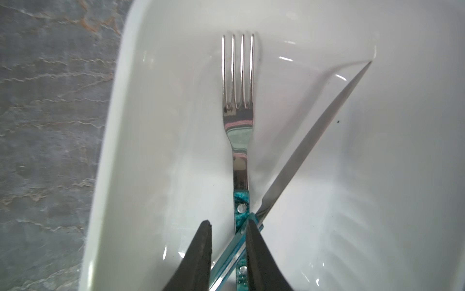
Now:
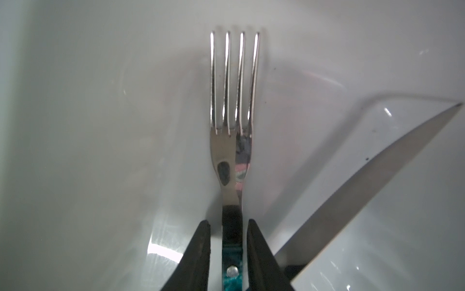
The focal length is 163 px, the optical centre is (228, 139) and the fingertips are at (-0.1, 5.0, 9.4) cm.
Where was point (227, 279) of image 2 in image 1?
[238, 214]
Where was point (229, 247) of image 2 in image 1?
[239, 192]
